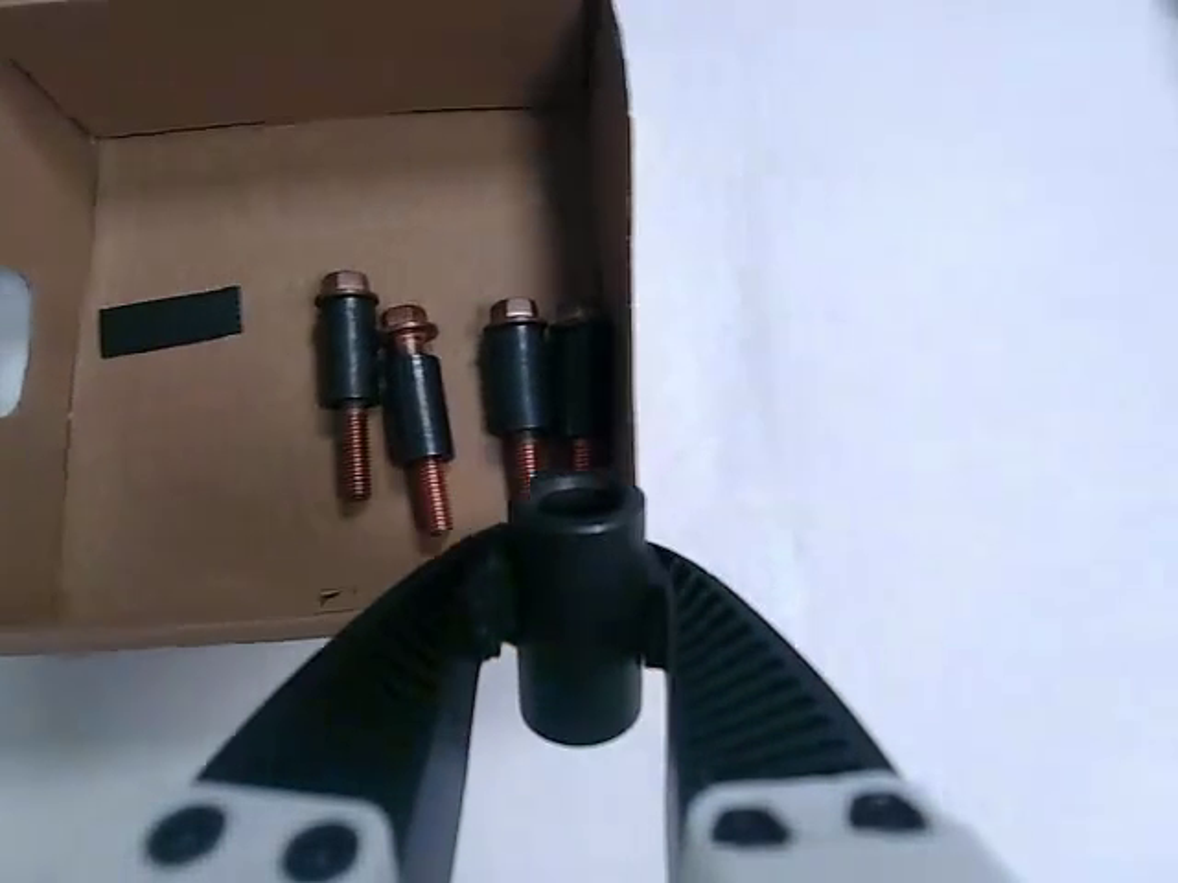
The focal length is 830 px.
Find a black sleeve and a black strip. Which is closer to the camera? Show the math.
Black sleeve: at (580, 644), depth ~ 12.6 cm
Black strip: at (172, 322), depth ~ 27.7 cm
Compare the depths: 12.6 < 27.7
Closer: black sleeve
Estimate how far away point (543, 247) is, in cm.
27.7
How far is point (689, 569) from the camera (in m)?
0.131
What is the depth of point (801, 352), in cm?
26.9
